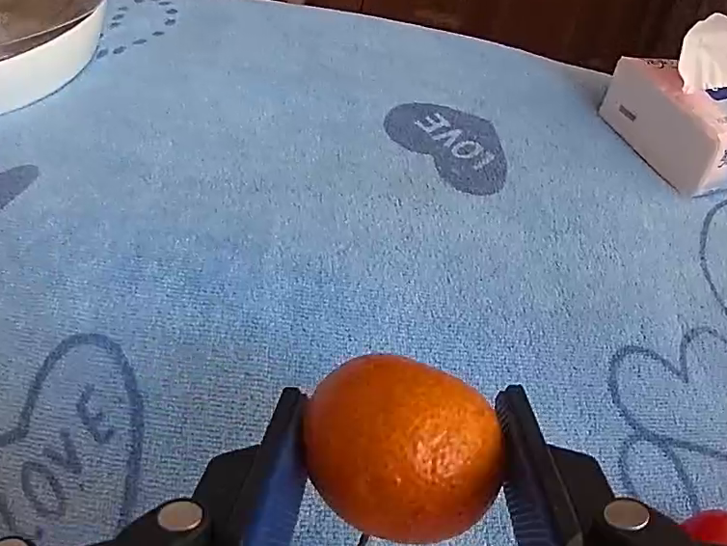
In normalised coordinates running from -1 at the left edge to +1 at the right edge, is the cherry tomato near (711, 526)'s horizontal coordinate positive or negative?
Positive
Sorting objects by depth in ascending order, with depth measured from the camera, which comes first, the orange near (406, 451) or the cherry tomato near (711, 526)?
The orange
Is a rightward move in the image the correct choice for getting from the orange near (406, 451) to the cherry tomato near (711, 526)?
Yes
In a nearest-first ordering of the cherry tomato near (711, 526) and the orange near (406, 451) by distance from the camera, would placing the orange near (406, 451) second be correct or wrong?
Wrong
